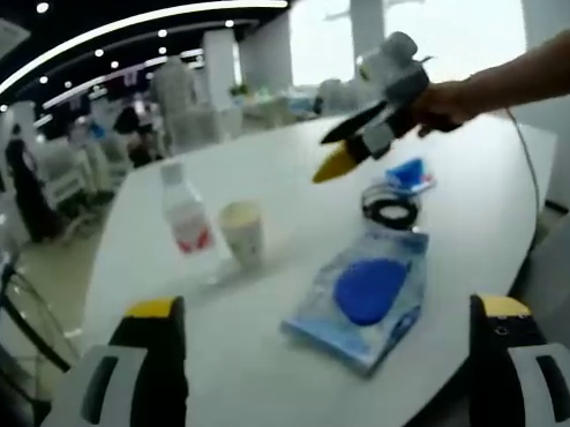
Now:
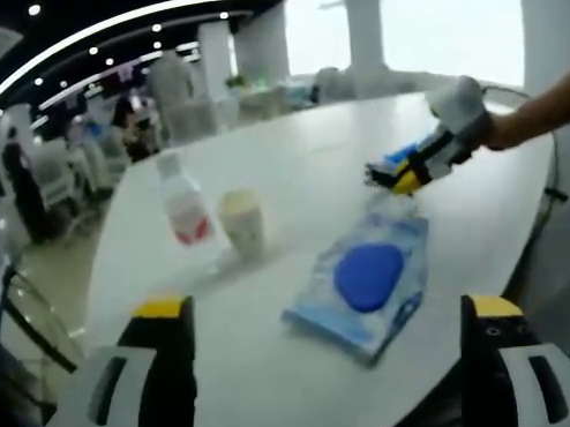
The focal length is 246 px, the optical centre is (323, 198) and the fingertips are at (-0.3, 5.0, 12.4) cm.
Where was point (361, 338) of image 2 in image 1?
[359, 350]
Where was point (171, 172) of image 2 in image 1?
[173, 181]
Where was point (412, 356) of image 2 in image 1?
[409, 368]
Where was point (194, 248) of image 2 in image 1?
[194, 257]
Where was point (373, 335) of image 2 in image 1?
[370, 348]
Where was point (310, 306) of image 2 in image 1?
[309, 318]
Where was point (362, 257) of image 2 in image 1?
[363, 271]
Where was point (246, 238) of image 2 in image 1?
[247, 249]
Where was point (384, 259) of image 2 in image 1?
[384, 273]
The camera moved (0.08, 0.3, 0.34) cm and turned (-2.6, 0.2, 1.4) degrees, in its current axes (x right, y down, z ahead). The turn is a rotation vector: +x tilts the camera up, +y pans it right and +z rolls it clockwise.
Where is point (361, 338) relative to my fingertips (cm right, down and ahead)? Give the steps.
Match in image 1: (359, 350)
Lens distortion: too large to triangulate
Depth ≈ 20.3 cm
Right of the camera ≈ 3.6 cm
Down from the camera ≈ 13.3 cm
From the fingertips = (right, down, depth) - fingertips = (3.6, 13.3, 20.3) - (-0.3, 5.0, 12.4) = (3.9, 8.3, 7.9) cm
Between the fingers? no
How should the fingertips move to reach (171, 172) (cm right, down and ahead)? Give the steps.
Match in image 1: (173, 181)
Lens distortion: too large to triangulate
Depth ≈ 24.2 cm
Right of the camera ≈ -17.5 cm
Down from the camera ≈ -2.9 cm
From the fingertips = (right, down, depth) - fingertips = (-17.5, -2.9, 24.2) - (-0.3, 5.0, 12.4) = (-17.2, -7.9, 11.8) cm
Between the fingers? no
